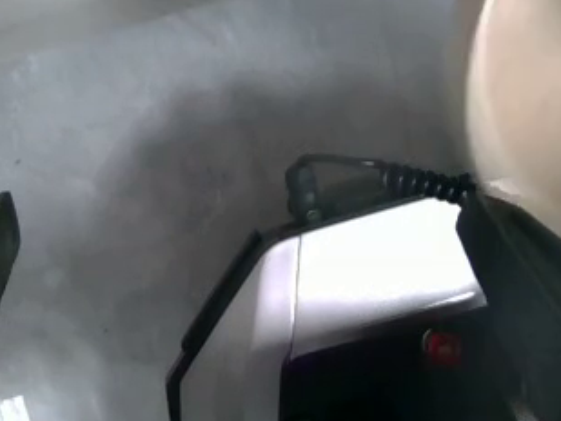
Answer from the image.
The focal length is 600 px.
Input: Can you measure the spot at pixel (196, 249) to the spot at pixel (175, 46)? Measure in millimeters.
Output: Somewhere around 230 mm.
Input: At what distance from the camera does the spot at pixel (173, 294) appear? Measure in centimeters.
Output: About 70.2 cm from the camera.
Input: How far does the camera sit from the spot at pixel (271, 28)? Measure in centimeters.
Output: 65.0 cm from the camera.
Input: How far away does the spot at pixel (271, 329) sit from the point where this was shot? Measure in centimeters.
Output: Its depth is about 47.4 cm.
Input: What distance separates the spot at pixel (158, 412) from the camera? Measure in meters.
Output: Around 0.738 m.
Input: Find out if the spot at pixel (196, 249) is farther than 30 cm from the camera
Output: Yes
